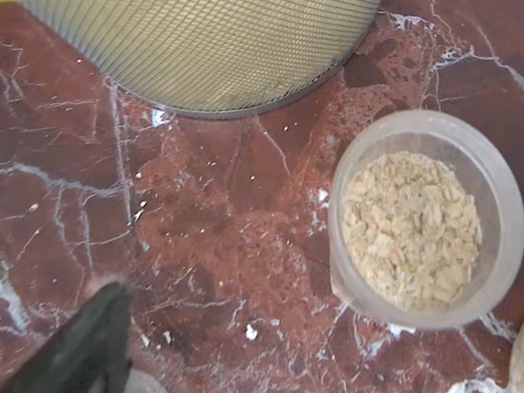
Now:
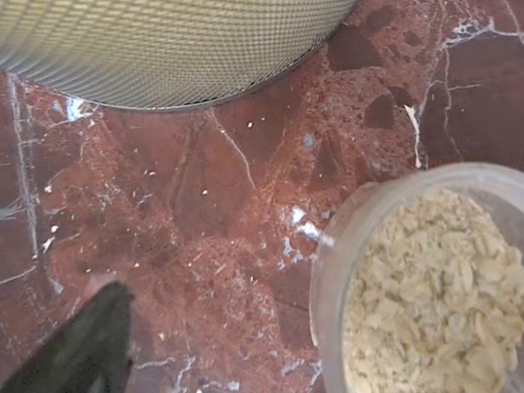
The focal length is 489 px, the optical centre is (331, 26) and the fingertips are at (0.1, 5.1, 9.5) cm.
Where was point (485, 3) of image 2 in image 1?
[467, 35]
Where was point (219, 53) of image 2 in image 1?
[261, 66]
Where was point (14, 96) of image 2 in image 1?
[114, 109]
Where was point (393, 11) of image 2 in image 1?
[394, 42]
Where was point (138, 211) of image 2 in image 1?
[203, 191]
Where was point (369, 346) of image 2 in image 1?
[369, 269]
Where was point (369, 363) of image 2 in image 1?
[369, 282]
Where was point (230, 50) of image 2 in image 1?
[269, 64]
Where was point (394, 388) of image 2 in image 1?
[388, 299]
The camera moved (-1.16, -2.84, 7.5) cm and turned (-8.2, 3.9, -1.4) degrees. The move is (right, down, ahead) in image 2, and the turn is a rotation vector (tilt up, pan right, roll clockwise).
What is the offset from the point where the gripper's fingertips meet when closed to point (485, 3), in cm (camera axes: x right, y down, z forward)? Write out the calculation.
Match in image 1: (467, 35)
Lens distortion: small
Without the rotation = (467, 35) rotated by (8.2, -3.9, 1.4) degrees = (433, -32)
Parallax in x = 433 − 485 = -52 px
Pixels from centre = 433 − 331 = 102 px
Depth = (focal length × move right − pixels from centre × move ahead) / parallax = (489 × (-1.16) − 102 × 7.5) / (-52) = (-567.24 − 765) / (-52) = -1332.24 / (-52) = 25.6 cm
Right of the camera = (x − centre x) × depth / focal length = (485 − 331) × 25.6 / 489 = 8.1 cm
Down from the camera = (y − centre y) × depth / focal length = (3 − 26) × 25.6 / 489 = -1.2 cm
Offset = (right, down, depth) − fingertips = (8.1, -1.2, 25.6) − (0.1, 5.1, 9.5) = (8.0, -6.3, 16.1) cm
Between the fingers? no
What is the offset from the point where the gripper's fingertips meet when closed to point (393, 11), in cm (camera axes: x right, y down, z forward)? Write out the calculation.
Match in image 1: (394, 42)
Lens distortion: small, but non-square pixels can throw off triangulation
Depth ≈ 24.8 cm
Right of the camera = (x − centre x) × depth / focal length = (393 − 331) × 24.8 / 489 = 3.1 cm
Down from the camera = (y − centre y) × depth / focal length = (11 − 26) × 24.8 / 489 = -0.8 cm
Offset = (right, down, depth) − fingertips = (3.1, -0.8, 24.8) − (0.1, 5.1, 9.5) = (3.0, -5.9, 15.3) cm
Between the fingers? no
